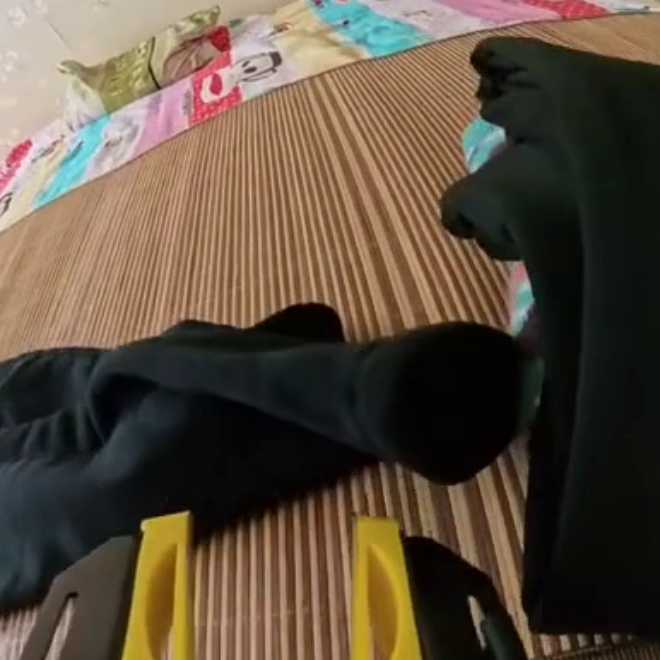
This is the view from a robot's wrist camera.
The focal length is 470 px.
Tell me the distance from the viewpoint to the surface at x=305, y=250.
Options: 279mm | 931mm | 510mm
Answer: 510mm
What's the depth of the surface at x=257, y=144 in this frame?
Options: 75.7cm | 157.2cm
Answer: 75.7cm
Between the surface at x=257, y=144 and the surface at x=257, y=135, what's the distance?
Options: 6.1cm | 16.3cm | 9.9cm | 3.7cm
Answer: 3.7cm
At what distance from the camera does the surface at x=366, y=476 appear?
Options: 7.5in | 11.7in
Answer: 11.7in
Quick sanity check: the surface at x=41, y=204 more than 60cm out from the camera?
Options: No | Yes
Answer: Yes
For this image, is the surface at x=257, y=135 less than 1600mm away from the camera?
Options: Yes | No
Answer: Yes
